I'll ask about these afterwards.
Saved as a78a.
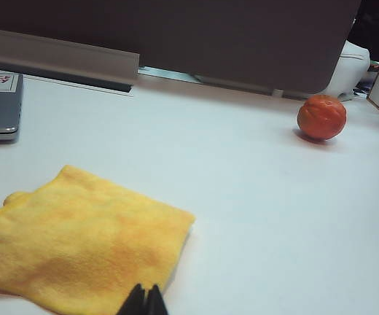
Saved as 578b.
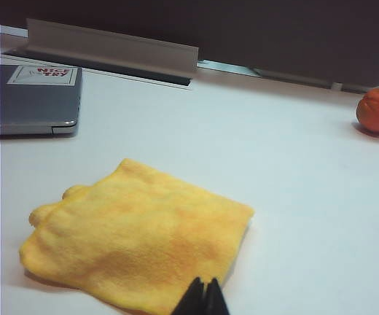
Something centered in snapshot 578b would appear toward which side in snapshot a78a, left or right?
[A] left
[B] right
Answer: [A]
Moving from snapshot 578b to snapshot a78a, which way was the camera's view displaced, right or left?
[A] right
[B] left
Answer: [A]
